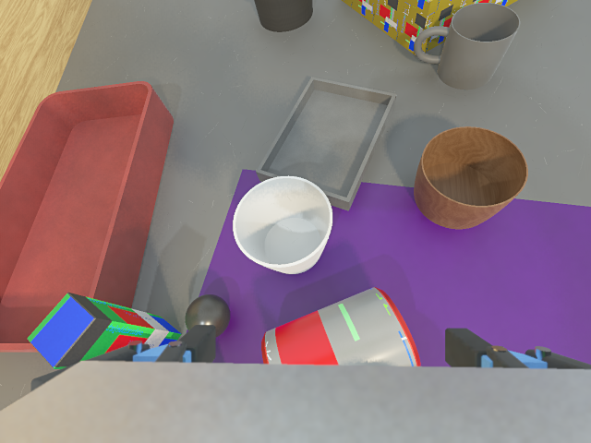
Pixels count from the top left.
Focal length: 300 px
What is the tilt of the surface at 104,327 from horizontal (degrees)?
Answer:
Around 90°.
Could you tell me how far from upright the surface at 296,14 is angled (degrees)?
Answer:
Around 2°.
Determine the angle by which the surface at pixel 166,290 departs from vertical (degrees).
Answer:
Around 90°.
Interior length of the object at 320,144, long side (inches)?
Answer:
Around 6.2 inches.
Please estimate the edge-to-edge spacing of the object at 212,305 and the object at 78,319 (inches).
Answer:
Around 0.7 inches.
